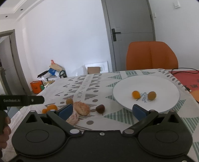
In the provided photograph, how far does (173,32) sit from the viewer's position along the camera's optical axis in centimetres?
76.9

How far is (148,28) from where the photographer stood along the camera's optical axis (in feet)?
4.294

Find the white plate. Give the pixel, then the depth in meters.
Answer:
(162, 86), 0.268 meters

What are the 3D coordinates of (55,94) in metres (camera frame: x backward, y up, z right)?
(-0.379, -0.055, -0.209)

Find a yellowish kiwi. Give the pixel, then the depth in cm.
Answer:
(151, 95), 23.8 cm

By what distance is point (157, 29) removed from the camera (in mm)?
1185

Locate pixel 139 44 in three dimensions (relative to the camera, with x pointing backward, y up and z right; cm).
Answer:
(-68.7, 31.9, 31.1)

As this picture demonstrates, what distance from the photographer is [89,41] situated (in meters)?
1.583

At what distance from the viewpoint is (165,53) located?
627mm

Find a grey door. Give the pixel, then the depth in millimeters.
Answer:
[130, 25], 1345 millimeters

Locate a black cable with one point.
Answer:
(184, 71)

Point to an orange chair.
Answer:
(151, 56)

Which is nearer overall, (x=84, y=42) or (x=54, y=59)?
(x=84, y=42)

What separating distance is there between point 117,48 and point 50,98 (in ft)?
4.814

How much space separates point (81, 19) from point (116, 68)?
1.157 meters

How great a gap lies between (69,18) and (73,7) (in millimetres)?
250

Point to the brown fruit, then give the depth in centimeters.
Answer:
(100, 108), 24.1 centimeters

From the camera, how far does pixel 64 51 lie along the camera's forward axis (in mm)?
1721

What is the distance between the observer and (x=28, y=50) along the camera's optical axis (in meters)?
1.793

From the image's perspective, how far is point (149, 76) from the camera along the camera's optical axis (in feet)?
1.045

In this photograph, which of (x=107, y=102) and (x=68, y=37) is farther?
(x=68, y=37)

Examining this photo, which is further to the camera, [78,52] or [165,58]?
[78,52]

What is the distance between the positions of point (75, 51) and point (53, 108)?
163.7 cm
